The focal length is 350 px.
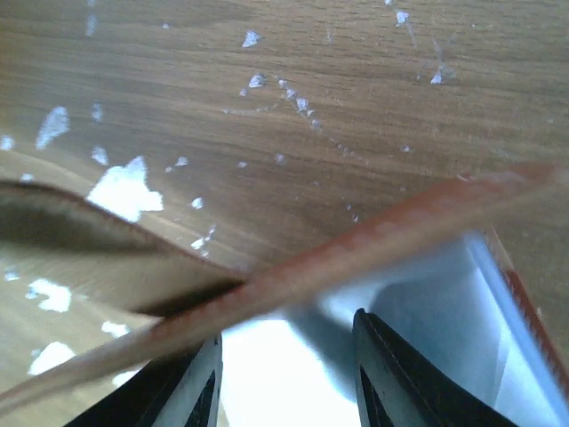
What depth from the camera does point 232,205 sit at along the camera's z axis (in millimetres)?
130

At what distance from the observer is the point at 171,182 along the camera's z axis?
0.14m

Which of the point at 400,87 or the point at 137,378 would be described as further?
the point at 400,87

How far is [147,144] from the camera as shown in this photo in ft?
0.48

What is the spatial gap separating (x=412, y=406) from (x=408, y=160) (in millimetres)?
68

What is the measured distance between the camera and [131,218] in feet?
0.50

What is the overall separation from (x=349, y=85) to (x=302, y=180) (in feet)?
0.11

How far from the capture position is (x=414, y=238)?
10.4 cm

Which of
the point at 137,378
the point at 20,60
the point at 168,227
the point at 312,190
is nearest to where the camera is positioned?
the point at 137,378

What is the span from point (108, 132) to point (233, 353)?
0.11m

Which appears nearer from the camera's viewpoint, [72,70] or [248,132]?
[248,132]

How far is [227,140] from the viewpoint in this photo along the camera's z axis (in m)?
0.13

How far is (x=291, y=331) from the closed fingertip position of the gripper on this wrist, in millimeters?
28

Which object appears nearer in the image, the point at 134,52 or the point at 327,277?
the point at 327,277

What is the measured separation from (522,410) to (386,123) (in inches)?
3.53

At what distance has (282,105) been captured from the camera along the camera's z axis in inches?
4.70

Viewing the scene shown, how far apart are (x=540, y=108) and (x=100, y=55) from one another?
167 mm

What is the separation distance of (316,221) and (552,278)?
0.07 meters

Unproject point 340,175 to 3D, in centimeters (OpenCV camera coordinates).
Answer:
(1.8, -1.3, 11.3)

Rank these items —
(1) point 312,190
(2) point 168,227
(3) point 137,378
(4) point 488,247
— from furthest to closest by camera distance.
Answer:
(2) point 168,227, (1) point 312,190, (4) point 488,247, (3) point 137,378

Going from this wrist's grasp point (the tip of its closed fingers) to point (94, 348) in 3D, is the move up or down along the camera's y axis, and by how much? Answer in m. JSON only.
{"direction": "down", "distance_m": 0.031}

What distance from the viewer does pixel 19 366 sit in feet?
0.63

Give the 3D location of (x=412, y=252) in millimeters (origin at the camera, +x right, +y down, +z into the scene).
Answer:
(38, 11, 105)

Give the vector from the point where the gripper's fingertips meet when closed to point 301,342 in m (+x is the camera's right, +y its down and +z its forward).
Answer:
(0.005, 0.011, 0.025)

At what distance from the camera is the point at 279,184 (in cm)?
12.2

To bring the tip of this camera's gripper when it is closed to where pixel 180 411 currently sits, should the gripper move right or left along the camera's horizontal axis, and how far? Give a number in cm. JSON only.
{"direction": "left", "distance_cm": 2.2}

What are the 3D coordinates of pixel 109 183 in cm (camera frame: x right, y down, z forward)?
(-7.9, -1.4, 15.5)
